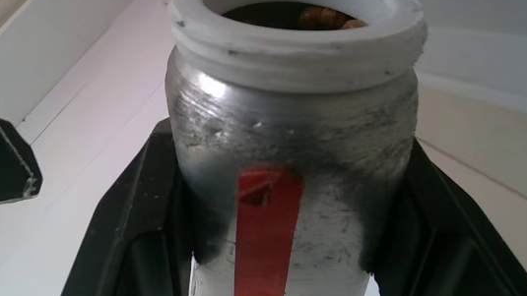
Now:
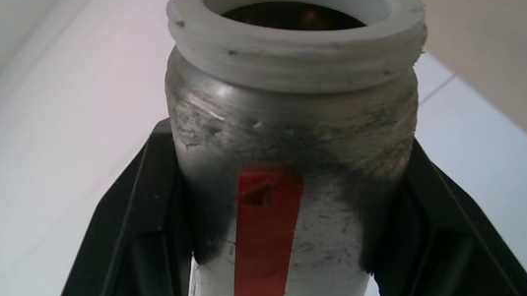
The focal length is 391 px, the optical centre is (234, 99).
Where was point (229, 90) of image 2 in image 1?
moved
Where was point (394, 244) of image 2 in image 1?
on the gripper
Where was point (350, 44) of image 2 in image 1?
on the gripper
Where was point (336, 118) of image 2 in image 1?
on the gripper
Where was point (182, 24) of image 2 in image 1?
on the gripper
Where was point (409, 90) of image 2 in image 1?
on the gripper
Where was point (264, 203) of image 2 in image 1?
on the gripper
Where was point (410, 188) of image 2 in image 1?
on the gripper
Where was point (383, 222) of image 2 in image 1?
on the gripper
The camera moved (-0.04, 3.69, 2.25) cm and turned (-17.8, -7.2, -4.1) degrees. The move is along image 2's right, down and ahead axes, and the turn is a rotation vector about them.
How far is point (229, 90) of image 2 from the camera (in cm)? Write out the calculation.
Match in image 1: it moved, so can't triangulate
Estimated depth ~ 5.7 cm
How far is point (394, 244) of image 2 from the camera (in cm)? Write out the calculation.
Match in image 1: it moves with the camera, so can't triangulate
Estimated depth ~ 7.0 cm
